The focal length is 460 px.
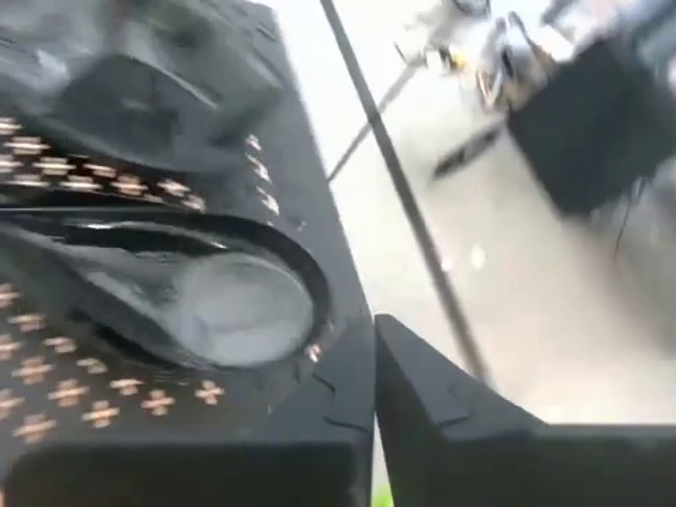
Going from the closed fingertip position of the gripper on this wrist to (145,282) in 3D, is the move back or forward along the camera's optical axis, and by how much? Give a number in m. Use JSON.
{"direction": "forward", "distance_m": 0.039}

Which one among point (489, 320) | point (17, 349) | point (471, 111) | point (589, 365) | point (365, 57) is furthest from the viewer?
point (471, 111)

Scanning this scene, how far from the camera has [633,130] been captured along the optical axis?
1.819 m

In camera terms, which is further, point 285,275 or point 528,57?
point 528,57

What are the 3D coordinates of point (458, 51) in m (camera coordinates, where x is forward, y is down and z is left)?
(2.418, -1.067, -0.634)

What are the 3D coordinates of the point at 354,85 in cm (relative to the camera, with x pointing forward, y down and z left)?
(187.5, -68.9, -6.5)

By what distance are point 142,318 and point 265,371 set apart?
0.148 feet

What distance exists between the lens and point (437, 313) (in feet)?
4.947

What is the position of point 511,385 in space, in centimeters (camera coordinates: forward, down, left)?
(152.5, 44.0, -58.0)

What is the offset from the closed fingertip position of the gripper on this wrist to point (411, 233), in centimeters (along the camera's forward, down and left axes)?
(152.1, -9.2, -25.2)

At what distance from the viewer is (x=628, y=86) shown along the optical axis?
180.1cm

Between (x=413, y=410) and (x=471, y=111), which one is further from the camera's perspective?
(x=471, y=111)

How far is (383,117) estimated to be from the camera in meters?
1.865

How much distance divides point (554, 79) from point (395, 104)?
29.26 inches

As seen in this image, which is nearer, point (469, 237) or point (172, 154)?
point (172, 154)

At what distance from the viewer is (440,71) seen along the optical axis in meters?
2.241

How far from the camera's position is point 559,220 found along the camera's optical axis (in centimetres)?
210.9

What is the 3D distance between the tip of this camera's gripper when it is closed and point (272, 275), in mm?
71

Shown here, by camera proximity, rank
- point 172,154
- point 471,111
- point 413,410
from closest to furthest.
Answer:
point 413,410 < point 172,154 < point 471,111

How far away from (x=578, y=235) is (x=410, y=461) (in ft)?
7.657

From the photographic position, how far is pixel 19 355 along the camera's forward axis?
12.9 centimetres

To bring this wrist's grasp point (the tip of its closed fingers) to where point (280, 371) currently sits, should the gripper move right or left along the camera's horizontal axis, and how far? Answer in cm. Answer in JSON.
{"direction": "left", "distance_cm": 2.9}

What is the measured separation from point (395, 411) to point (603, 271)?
7.686 ft

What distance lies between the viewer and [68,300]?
0.458 ft

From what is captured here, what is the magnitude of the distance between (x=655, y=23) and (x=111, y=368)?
293.3cm

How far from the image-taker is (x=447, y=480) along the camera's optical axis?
0.058 meters

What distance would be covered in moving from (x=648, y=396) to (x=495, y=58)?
1.864 metres
